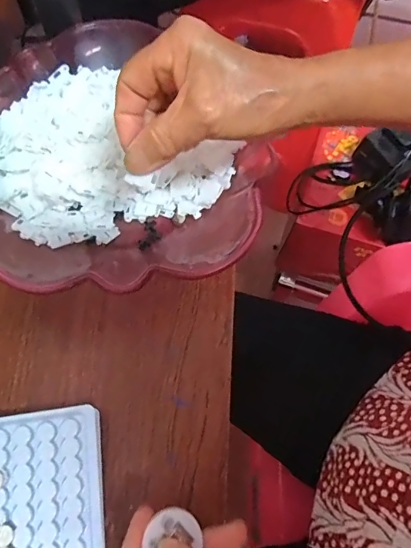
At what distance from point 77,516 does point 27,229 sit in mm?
205

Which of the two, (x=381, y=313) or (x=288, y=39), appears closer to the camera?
(x=381, y=313)

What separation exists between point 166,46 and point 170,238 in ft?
0.527

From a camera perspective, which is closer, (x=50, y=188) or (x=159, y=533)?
(x=159, y=533)

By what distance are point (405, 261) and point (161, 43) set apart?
11.48 inches

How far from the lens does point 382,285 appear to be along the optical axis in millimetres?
404

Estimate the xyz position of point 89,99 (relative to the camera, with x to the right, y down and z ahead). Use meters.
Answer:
(-0.104, -0.155, 0.371)

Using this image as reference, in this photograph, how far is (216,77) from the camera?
0.229 metres

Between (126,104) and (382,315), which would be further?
(382,315)

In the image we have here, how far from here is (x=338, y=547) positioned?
324mm

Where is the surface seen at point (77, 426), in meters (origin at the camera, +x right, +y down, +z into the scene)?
(-0.086, 0.102, 0.282)

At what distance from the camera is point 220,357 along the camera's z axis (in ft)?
1.065

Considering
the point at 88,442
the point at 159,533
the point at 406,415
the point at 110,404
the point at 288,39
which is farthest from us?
the point at 288,39

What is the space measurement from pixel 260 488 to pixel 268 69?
17.77 inches

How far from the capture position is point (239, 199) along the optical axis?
0.356 m

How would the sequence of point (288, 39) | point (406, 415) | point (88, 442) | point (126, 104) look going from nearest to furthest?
point (126, 104)
point (88, 442)
point (406, 415)
point (288, 39)

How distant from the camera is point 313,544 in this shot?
348mm

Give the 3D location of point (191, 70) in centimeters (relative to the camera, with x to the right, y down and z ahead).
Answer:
(-0.8, -11.1, 22.9)

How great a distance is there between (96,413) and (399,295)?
0.285 metres

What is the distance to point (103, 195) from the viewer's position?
35.0 centimetres

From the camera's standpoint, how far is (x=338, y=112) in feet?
0.834

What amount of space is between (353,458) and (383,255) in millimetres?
183

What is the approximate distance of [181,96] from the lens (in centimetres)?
23.4
